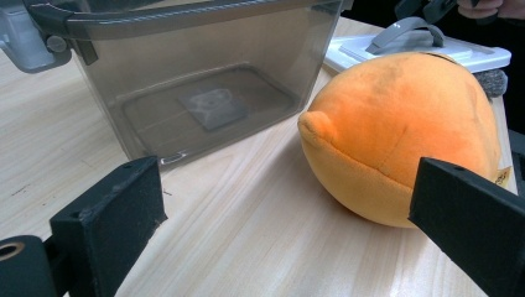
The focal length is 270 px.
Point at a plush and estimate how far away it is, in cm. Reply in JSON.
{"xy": [401, 137], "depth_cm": 14.3}
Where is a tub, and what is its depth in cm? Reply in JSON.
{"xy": [187, 81], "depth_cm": 17.8}
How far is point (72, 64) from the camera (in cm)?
33.5
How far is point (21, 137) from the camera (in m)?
0.239
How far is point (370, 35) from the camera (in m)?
0.454
